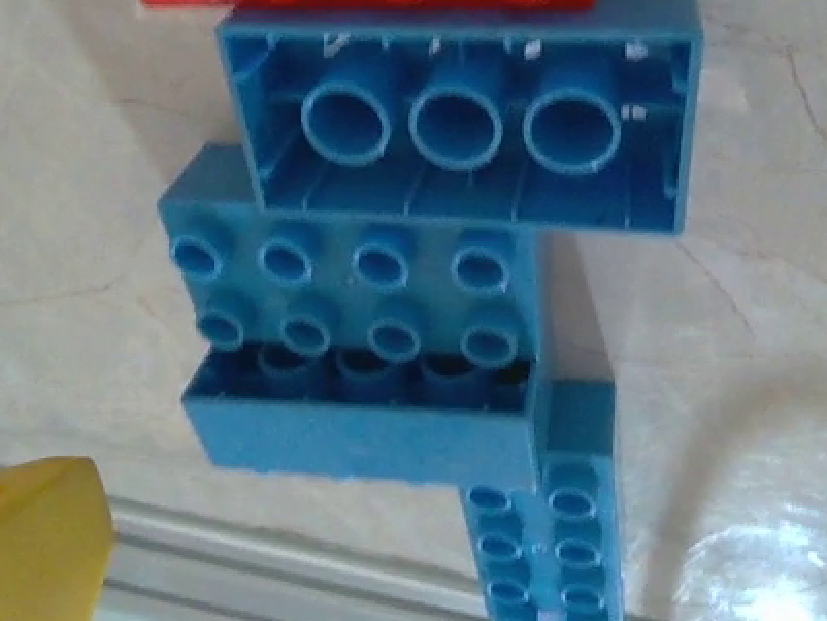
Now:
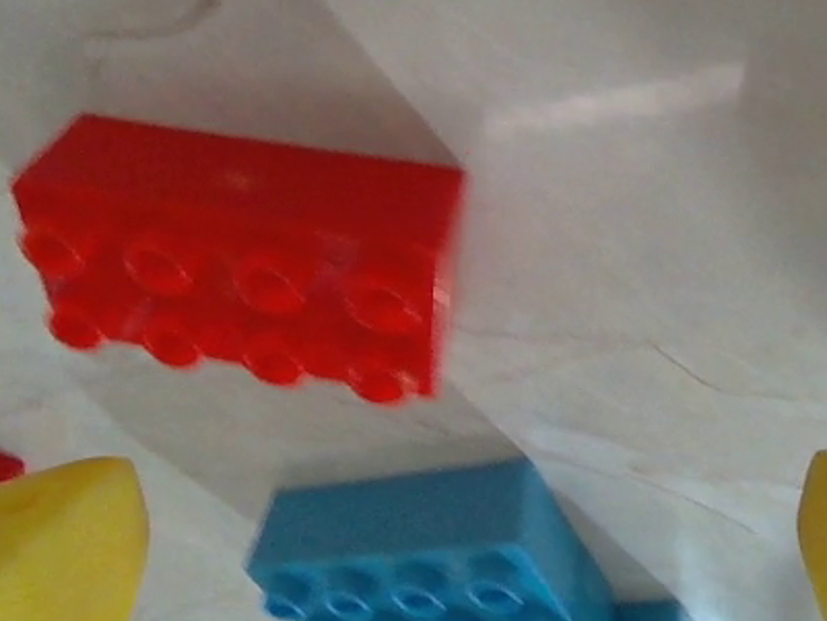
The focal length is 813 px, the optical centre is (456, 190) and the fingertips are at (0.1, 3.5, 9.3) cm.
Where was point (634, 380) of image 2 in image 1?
[742, 99]
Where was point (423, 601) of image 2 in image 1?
[388, 267]
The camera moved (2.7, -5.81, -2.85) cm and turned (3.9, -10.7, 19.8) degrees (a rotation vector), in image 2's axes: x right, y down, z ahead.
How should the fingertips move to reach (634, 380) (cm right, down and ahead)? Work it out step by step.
In image 1: (742, 99)
Lens distortion: small
With the camera's turn undone = (742, 99) rotated by (-3.9, 10.7, -19.8) degrees = (876, 23)
Shift in y = 23 - 380 = -357 px
Pixels from centre = 23 - 190 = -167 px
Depth = (focal length * move down - pixels from centre * move ahead) / shift = (813 * (-5.81) - (-167) * (-2.85)) / (-357) = (-4723.53 - 475.95) / (-357) = -5199.48 / (-357) = 14.6 cm
Right of the camera = (x - centre x) * depth / focal length = (634 - 456) * 14.6 / 813 = 3.2 cm
Down from the camera = (y - centre y) * depth / focal length = (380 - 190) * 14.6 / 813 = 3.4 cm
Offset = (right, down, depth) - fingertips = (3.2, 3.4, 14.6) - (0.1, 3.5, 9.3) = (3.1, -0.1, 5.3) cm
Between the fingers? no
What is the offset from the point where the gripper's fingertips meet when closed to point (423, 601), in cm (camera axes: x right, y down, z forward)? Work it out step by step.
In image 1: (388, 267)
Lens distortion: small
With the camera's turn undone = (388, 267) rotated by (-3.9, 10.7, -19.8) degrees = (578, 315)
Shift in y = 315 - 601 = -286 px
Pixels from centre = 315 - 190 = 125 px
Depth = (focal length * move down - pixels from centre * move ahead) / shift = (813 * (-5.81) - 125 * (-2.85)) / (-286) = (-4723.53 - (-356.25)) / (-286) = -4367.28 / (-286) = 15.3 cm
Right of the camera = (x - centre x) * depth / focal length = (423 - 456) * 15.3 / 813 = -0.6 cm
Down from the camera = (y - centre y) * depth / focal length = (601 - 190) * 15.3 / 813 = 7.7 cm
Offset = (right, down, depth) - fingertips = (-0.6, 7.7, 15.3) - (0.1, 3.5, 9.3) = (-0.7, 4.2, 6.0) cm
Between the fingers? no
